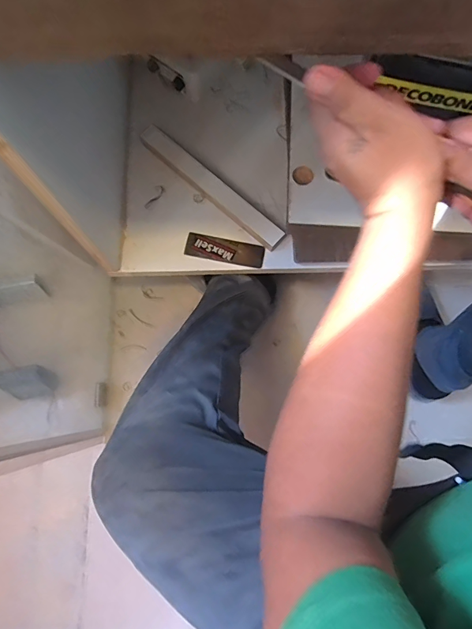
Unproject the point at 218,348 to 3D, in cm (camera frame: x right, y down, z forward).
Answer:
(-2.4, 4.8, 53.9)

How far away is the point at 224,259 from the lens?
0.64m

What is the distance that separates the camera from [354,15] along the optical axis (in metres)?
0.23

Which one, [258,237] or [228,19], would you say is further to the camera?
[258,237]

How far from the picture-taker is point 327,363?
0.877 ft

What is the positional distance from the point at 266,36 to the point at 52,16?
12.7 cm

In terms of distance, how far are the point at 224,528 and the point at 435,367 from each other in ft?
1.50

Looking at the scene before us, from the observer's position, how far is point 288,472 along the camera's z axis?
0.837 feet

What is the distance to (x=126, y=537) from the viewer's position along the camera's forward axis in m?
0.37

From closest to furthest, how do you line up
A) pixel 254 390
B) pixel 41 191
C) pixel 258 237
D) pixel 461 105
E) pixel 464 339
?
1. pixel 41 191
2. pixel 461 105
3. pixel 464 339
4. pixel 258 237
5. pixel 254 390

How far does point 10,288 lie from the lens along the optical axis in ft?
2.53

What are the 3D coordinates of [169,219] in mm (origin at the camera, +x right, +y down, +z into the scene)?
(-114, -164, 655)

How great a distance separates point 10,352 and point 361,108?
761mm

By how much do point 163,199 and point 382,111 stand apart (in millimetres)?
480

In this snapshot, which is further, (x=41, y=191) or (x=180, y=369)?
(x=180, y=369)

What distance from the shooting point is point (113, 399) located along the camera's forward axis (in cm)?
71.1

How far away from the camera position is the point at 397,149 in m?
0.24

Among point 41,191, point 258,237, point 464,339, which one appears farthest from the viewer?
point 258,237

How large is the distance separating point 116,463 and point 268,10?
399 millimetres

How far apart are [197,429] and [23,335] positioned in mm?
511

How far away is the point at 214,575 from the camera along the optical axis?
35.3 cm

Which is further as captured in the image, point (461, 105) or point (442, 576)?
point (461, 105)

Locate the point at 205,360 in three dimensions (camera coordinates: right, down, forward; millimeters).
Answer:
(-41, 63, 518)
